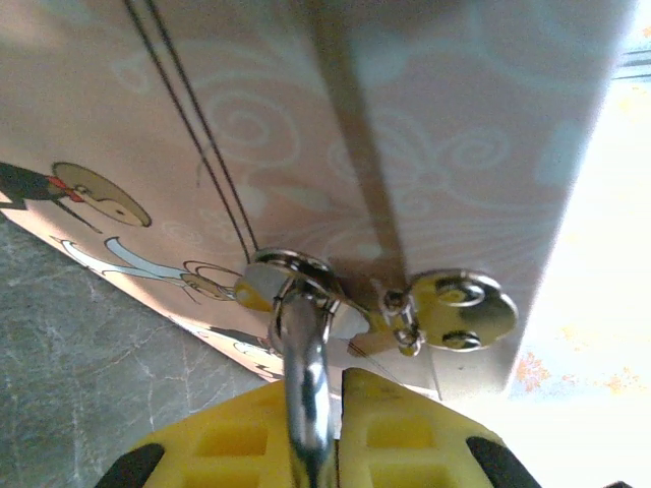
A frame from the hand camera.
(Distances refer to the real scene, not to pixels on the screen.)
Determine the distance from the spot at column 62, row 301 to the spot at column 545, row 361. 0.672 metres
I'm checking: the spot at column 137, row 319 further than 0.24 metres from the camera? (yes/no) No
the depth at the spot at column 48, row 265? 0.080 metres
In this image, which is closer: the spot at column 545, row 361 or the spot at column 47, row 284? The spot at column 47, row 284
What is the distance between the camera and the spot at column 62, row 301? 0.084 metres
